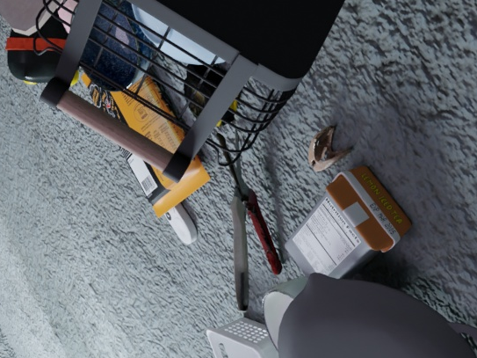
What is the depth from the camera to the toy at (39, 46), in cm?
113.8
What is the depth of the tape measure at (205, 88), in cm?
85.2
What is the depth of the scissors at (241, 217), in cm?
82.6
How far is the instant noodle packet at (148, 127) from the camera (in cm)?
102.5
